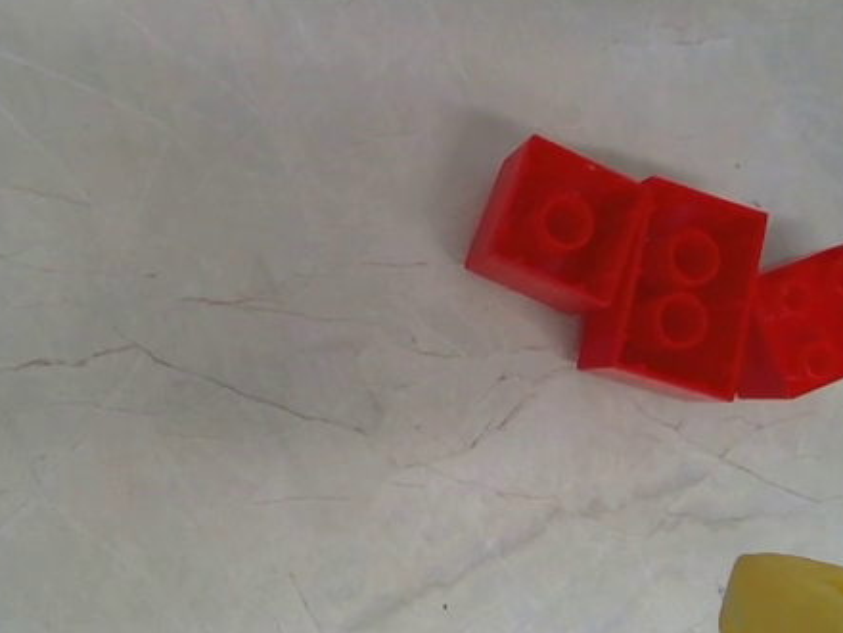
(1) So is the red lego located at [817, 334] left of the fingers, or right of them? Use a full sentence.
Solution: The side of the gripper that the red lego located at [817, 334] is on is the right.
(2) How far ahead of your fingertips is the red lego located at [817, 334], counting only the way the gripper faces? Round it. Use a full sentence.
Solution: In the gripper's forward direction, the gap from the tips to the red lego located at [817, 334] measures 4 inches.
